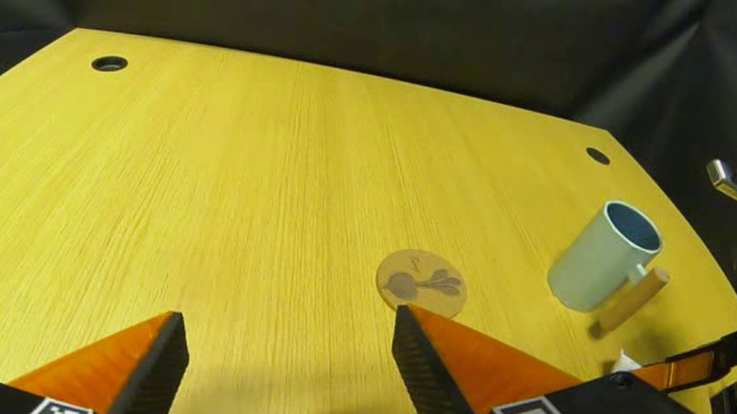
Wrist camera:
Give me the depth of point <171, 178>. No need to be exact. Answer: 35 centimeters
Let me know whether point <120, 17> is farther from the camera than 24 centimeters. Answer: Yes
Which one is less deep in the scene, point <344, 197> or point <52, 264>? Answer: Point <52, 264>
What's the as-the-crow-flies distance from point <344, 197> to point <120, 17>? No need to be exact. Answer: 49 centimeters
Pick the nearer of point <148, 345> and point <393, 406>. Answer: Point <148, 345>
